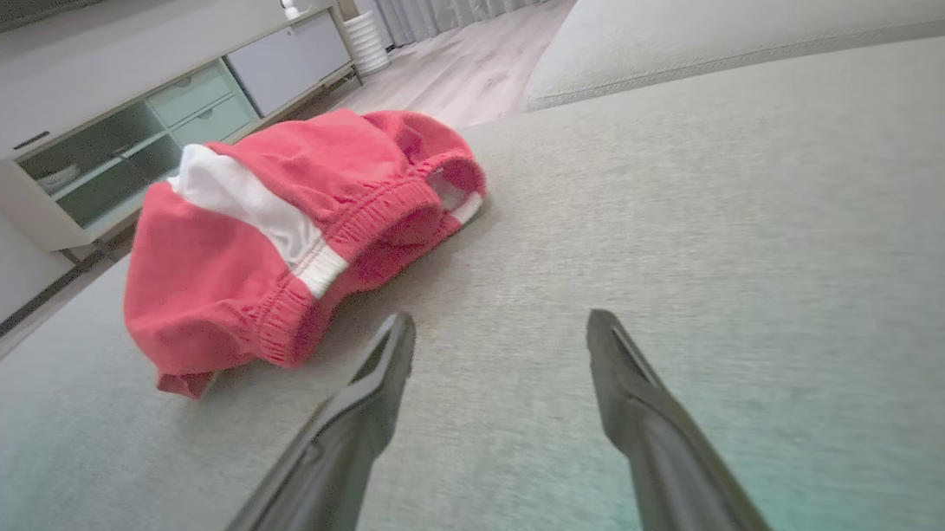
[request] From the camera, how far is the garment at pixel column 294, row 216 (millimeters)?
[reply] Maybe 184 millimeters.
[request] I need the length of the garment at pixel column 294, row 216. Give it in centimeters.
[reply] It's about 18.1 centimeters long.
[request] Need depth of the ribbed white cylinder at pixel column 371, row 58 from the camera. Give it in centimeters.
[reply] I'd say 303.5 centimeters.
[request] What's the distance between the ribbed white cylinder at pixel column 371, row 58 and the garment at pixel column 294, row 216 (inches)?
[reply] That's roughly 133.3 inches.
